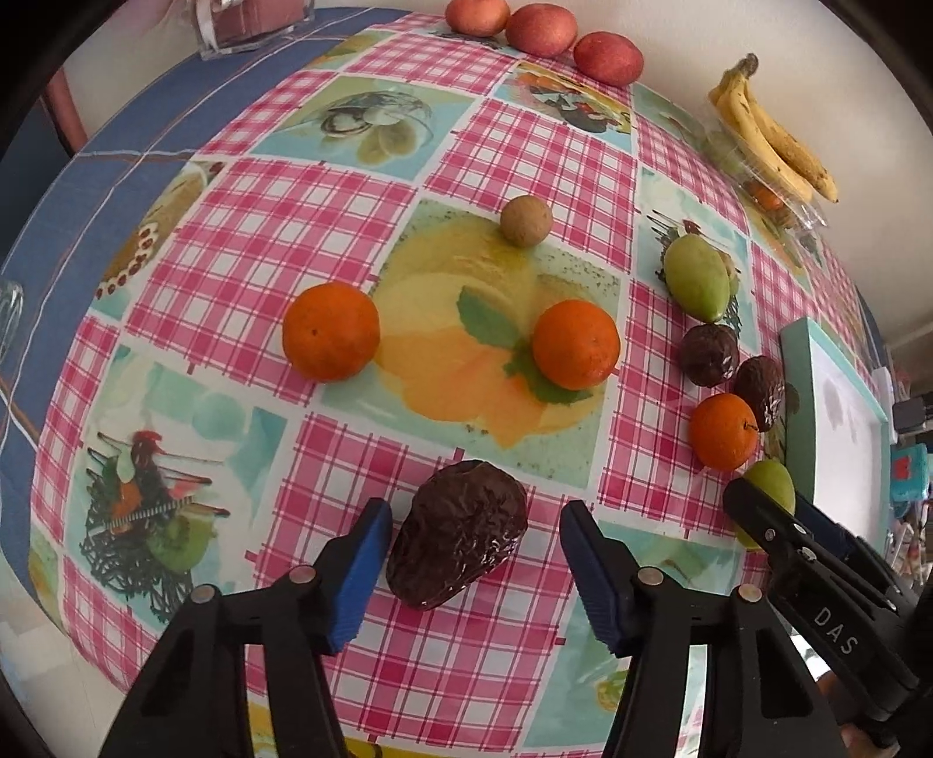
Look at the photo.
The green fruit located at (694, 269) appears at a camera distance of 152 mm.
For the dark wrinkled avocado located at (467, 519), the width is 34 mm.
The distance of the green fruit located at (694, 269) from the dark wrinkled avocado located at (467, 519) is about 167 mm.
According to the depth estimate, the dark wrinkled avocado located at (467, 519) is 103 mm from the camera.
